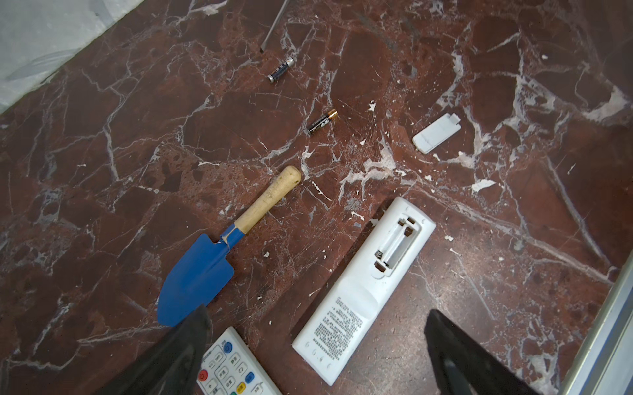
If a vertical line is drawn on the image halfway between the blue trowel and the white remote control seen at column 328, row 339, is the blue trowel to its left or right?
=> Left.
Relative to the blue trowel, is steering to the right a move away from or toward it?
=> Away from.
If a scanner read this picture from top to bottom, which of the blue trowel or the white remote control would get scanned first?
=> The blue trowel.
